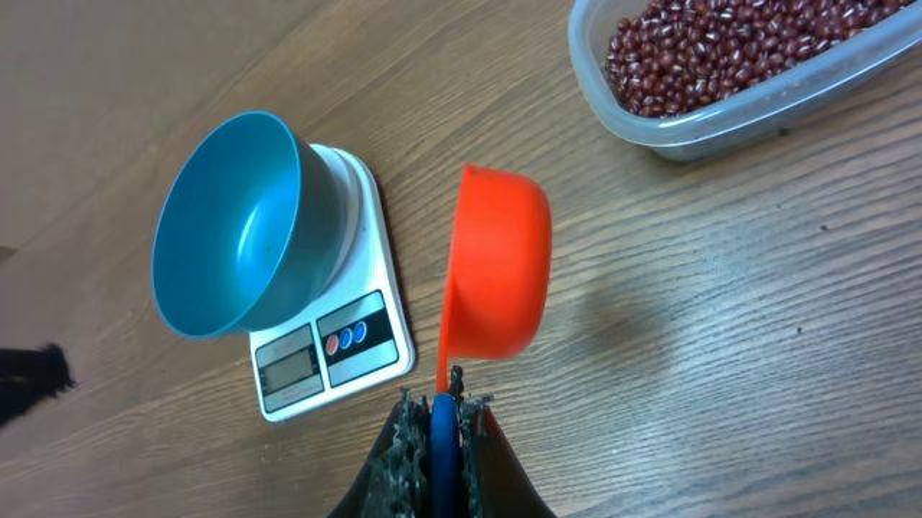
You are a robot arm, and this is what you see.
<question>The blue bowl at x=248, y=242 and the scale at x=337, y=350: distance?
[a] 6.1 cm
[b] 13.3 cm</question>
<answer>b</answer>
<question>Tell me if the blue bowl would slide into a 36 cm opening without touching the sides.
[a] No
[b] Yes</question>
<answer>b</answer>
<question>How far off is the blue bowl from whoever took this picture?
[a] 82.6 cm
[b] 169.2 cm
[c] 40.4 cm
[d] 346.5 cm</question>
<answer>c</answer>
